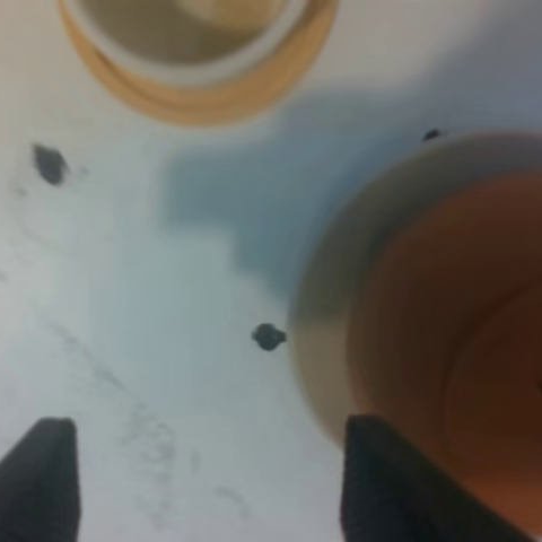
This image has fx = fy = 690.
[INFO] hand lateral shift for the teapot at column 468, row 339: Right by 5.5 cm.
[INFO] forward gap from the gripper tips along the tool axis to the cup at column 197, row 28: 8.7 cm.
